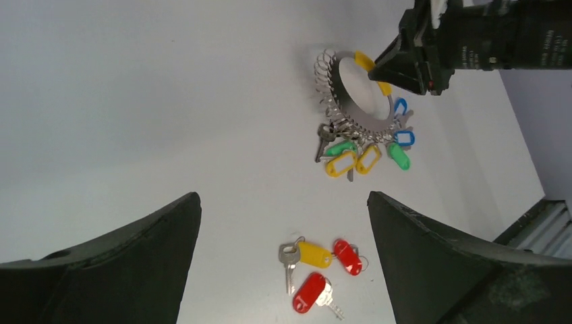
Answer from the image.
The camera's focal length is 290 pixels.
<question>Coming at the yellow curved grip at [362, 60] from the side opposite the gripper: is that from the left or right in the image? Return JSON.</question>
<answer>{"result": "right"}</answer>
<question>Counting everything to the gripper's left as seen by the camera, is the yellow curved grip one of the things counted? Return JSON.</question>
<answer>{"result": "no"}</answer>
